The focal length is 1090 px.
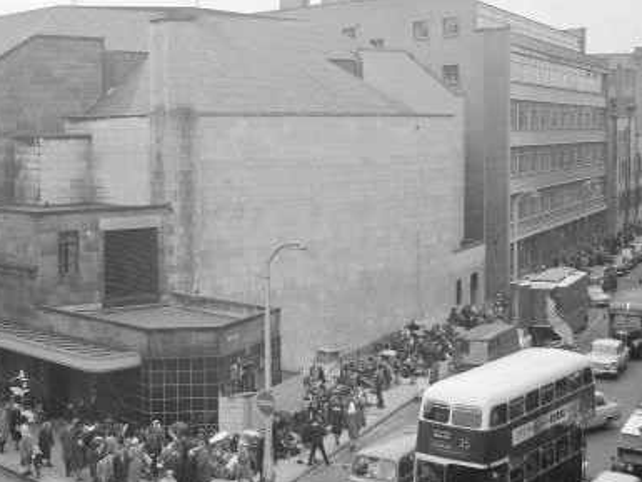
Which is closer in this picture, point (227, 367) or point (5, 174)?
point (227, 367)

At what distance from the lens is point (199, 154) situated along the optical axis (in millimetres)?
46602

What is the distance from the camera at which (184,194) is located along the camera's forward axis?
46113 millimetres

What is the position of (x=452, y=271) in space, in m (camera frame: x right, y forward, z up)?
(7.75, 65.81, -1.77)

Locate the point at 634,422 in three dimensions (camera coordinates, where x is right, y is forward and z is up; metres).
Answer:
(10.00, 36.31, -5.82)

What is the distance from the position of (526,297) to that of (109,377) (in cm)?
2535

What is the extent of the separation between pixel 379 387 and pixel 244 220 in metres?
10.5

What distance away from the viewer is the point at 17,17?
6050cm

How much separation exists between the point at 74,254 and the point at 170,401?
931 centimetres

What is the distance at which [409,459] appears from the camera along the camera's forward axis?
102ft

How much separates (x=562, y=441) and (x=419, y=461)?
525 centimetres

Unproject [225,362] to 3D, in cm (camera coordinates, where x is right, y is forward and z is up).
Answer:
(-334, 3813, -427)

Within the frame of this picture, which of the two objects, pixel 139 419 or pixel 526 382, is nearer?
pixel 526 382

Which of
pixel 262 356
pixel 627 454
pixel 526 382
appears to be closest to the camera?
pixel 526 382

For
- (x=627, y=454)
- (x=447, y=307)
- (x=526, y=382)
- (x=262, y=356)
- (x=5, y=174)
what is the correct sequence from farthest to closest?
(x=447, y=307)
(x=5, y=174)
(x=262, y=356)
(x=627, y=454)
(x=526, y=382)

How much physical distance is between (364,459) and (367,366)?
16420 mm

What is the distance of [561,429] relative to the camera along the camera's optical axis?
31146mm

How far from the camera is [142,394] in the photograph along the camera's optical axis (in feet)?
124

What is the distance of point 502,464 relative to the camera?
91.3 feet

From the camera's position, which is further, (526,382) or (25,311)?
(25,311)

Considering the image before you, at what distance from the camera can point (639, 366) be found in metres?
53.3

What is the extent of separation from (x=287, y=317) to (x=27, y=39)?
1846 centimetres

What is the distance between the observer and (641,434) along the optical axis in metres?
34.4
